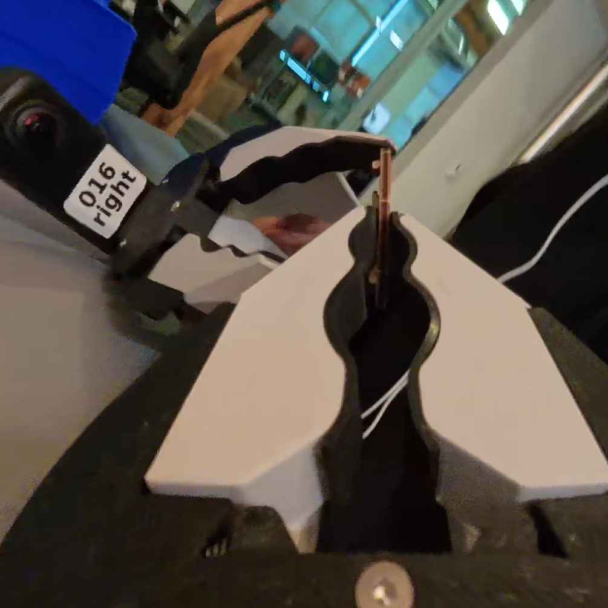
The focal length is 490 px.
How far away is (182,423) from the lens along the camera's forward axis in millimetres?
79

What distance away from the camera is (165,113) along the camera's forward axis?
2.690 m

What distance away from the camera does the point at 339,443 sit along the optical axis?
73 millimetres

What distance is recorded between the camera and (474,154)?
3018 mm

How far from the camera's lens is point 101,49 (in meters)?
0.345

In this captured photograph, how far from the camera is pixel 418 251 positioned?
109mm

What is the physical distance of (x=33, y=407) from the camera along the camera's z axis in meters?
0.205

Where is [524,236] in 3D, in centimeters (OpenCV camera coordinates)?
(13.7, -4.2, 27.4)

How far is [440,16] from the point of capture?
3.574 meters

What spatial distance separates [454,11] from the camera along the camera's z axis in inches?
138.70

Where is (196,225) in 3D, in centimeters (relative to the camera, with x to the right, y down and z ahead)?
(-4.7, -4.1, 24.7)
